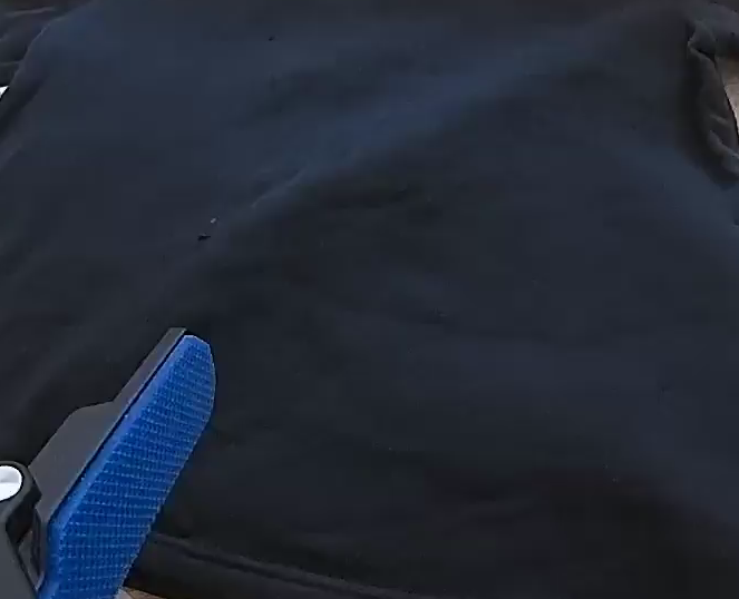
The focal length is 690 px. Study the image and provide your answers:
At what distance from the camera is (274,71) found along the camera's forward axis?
1.113 ft

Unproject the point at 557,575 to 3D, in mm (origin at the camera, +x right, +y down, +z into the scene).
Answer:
(58, 95, 210)

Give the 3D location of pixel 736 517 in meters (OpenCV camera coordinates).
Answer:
(0.117, 0.079, 0.198)

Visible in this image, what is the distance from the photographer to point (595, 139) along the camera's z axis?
0.924ft

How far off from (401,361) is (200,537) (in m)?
0.101

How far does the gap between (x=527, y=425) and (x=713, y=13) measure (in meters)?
0.238

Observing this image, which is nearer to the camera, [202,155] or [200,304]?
[200,304]

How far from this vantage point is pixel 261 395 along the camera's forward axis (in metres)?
0.254

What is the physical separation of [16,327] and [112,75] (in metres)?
0.159

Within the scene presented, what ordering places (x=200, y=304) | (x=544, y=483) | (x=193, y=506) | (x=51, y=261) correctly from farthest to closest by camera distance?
(x=51, y=261), (x=200, y=304), (x=193, y=506), (x=544, y=483)

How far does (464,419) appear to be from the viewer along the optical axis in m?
0.236

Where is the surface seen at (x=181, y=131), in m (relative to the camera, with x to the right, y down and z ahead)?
(-0.096, -0.080, 0.328)

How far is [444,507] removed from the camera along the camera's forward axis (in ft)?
0.740

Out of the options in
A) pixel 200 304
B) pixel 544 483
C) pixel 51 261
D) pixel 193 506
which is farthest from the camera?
pixel 51 261

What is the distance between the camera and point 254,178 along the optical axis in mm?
301

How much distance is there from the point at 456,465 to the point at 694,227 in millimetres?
133

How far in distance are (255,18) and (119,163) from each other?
0.383ft

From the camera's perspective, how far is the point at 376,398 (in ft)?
0.806

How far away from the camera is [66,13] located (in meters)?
0.401

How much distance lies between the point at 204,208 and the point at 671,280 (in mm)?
198

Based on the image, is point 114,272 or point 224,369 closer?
point 224,369

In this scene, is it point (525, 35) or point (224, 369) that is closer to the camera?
point (224, 369)

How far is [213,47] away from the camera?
0.358 metres
